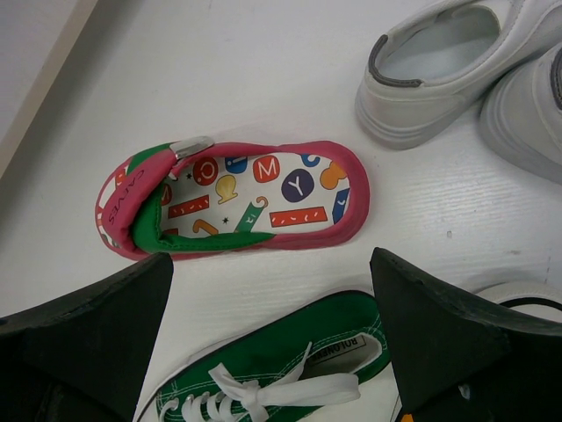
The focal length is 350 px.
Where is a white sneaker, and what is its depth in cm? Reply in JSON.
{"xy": [430, 68], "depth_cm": 25.6}
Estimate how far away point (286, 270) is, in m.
0.301
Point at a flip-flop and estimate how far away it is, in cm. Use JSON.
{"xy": [191, 198], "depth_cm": 30.2}
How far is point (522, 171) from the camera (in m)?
0.250
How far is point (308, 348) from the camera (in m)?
0.235
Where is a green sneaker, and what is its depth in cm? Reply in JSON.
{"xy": [307, 360], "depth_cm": 24.3}
